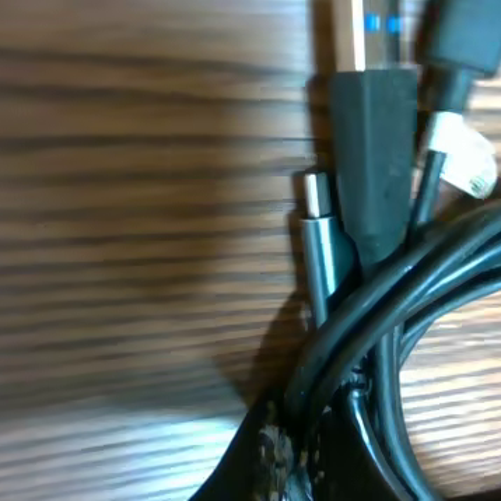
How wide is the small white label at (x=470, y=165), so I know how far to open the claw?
10 mm
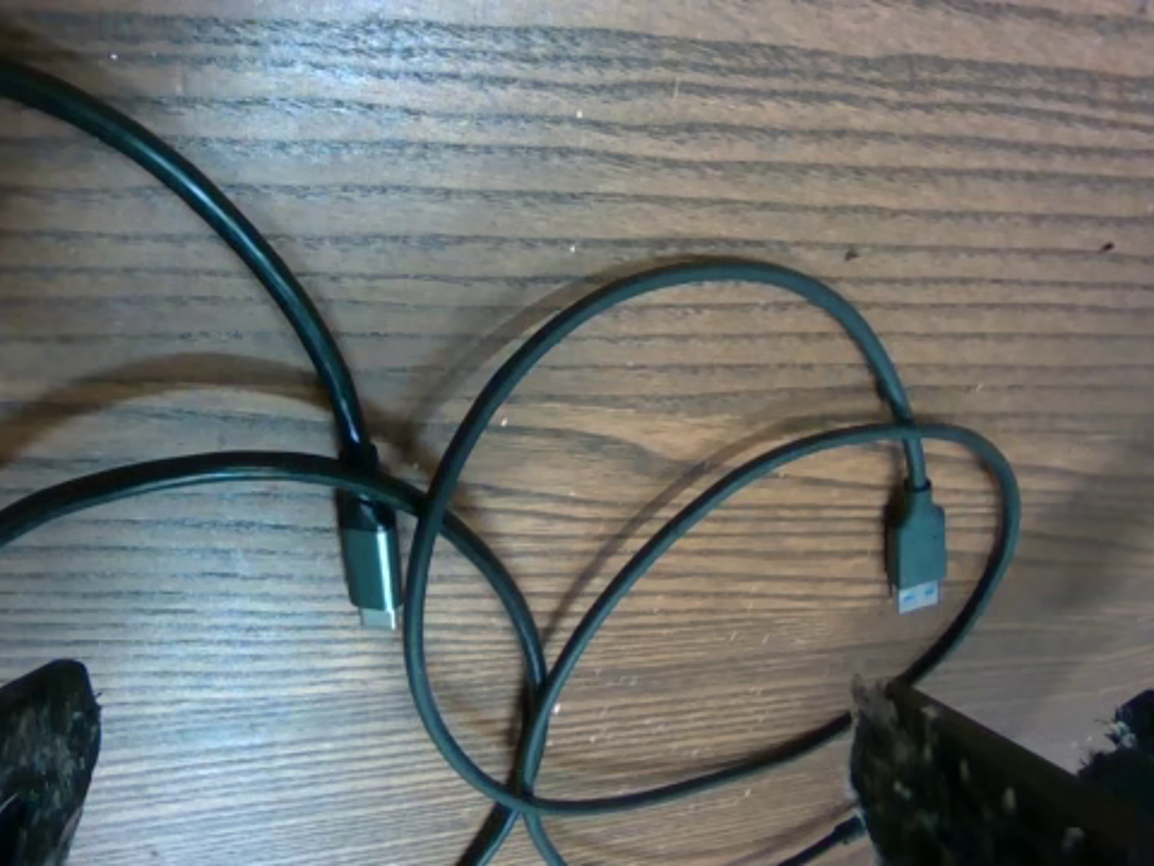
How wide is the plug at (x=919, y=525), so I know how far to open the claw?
17 mm
